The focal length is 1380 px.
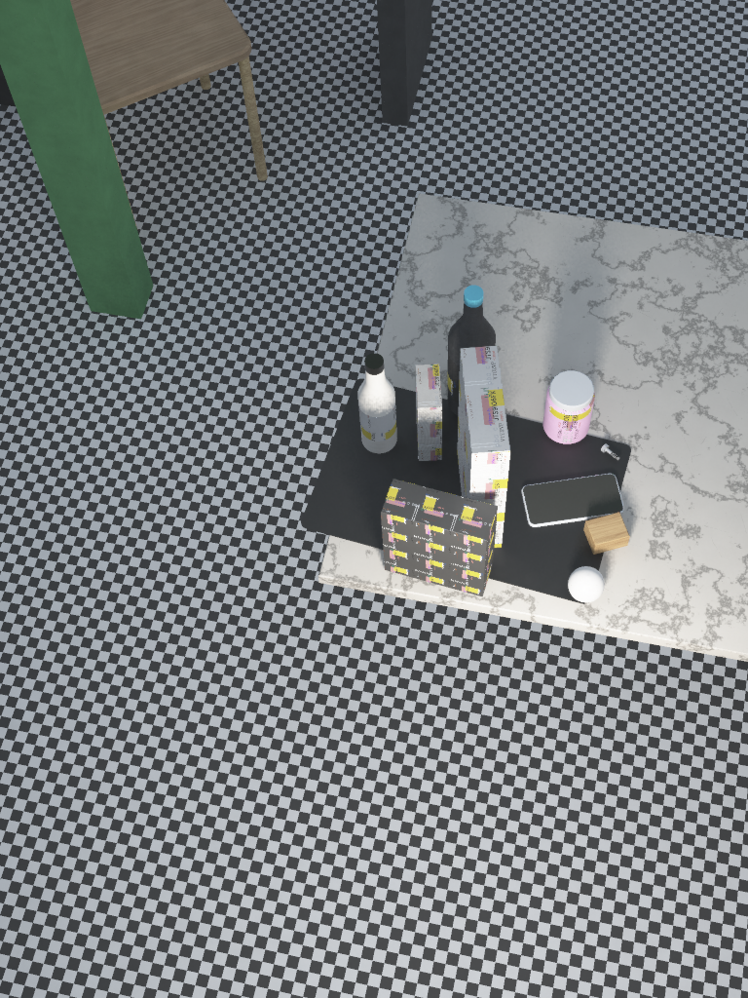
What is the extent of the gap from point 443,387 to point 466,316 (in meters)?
0.262

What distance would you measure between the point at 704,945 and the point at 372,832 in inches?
27.41

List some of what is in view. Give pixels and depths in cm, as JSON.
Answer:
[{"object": "box", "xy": [483, 431], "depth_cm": 198.1}]

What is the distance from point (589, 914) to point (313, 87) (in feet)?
7.712

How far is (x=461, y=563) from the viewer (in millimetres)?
2111

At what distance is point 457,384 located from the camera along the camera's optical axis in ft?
7.455

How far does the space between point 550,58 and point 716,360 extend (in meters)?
1.804

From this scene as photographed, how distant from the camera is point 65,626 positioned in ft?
10.221

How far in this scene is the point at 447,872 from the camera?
9.251 feet

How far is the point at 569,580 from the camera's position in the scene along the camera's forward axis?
216.0 cm

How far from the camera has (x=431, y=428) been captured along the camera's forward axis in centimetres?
222.3

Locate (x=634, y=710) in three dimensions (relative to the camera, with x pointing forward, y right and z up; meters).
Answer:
(2.969, 0.559, -0.453)

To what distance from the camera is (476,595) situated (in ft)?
7.203

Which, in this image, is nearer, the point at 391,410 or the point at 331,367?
the point at 391,410

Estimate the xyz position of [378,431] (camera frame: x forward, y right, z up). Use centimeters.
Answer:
(226.2, 0.7, 11.1)

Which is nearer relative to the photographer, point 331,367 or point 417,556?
point 417,556

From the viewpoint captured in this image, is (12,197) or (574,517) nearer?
(574,517)

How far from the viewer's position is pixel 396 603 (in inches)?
122.44
